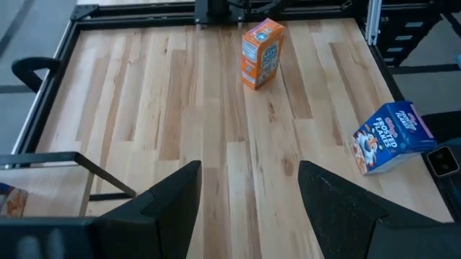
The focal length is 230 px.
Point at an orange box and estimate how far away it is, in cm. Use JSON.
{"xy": [263, 39], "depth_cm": 40.6}
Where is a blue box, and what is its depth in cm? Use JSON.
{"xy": [392, 137], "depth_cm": 33.1}
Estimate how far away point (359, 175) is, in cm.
41.5
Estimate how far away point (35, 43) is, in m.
1.85
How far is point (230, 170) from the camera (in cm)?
42.1
